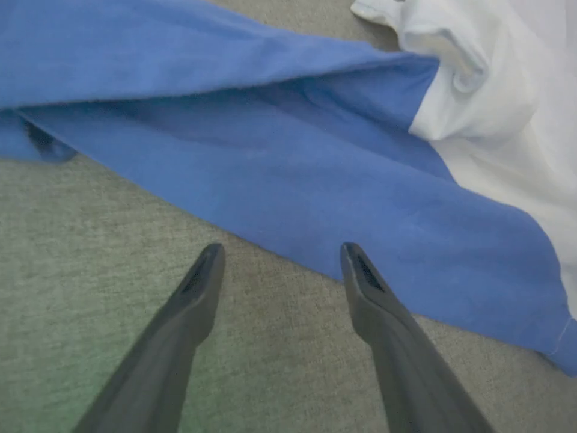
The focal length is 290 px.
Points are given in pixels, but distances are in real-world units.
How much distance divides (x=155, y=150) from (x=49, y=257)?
1.98 inches

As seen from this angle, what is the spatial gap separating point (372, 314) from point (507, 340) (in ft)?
0.383

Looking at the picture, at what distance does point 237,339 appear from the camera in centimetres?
10.5

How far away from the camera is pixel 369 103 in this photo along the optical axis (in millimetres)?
128

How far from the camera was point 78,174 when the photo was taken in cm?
10.7

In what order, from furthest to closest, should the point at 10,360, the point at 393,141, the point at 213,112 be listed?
1. the point at 393,141
2. the point at 213,112
3. the point at 10,360

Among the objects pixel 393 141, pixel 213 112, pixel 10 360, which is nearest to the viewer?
pixel 10 360

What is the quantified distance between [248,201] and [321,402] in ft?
0.270

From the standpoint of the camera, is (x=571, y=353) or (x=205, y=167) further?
(x=571, y=353)

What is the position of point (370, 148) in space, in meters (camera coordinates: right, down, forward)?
(0.038, -0.032, 0.139)

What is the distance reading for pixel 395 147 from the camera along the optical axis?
0.141m

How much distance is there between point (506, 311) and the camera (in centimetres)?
13.9

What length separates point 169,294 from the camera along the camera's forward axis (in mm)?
103

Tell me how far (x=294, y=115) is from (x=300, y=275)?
0.229ft

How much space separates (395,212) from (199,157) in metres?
0.085

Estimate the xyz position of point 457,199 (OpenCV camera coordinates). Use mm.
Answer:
(74, -7, 127)

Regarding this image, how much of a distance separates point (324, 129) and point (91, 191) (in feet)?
0.317

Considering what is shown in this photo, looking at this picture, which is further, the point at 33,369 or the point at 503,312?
the point at 503,312

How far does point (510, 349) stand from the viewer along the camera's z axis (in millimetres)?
148

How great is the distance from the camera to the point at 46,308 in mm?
91

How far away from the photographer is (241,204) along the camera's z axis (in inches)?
4.61

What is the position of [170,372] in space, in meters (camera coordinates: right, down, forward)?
(-0.025, 0.033, 0.062)

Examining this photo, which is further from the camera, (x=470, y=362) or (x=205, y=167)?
(x=470, y=362)
